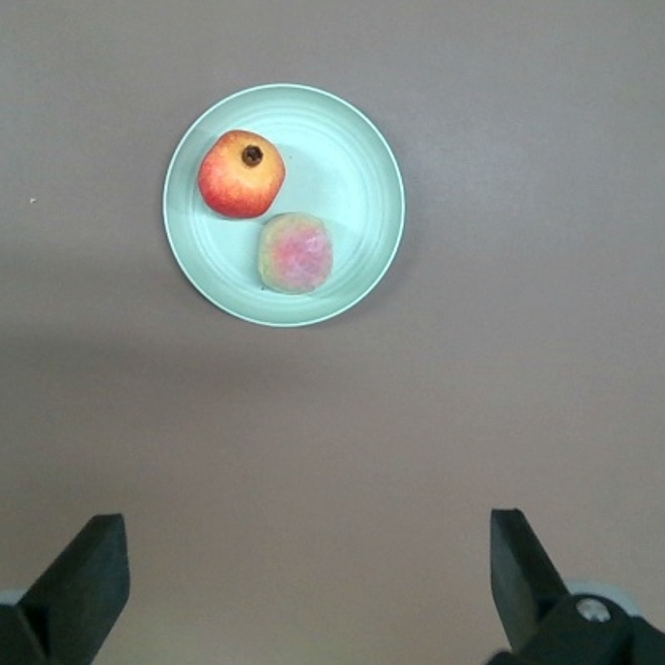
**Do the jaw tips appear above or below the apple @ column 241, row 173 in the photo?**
below

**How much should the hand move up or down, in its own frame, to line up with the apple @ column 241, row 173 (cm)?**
12 up

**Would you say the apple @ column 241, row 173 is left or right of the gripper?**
left

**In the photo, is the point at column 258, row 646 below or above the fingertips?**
below

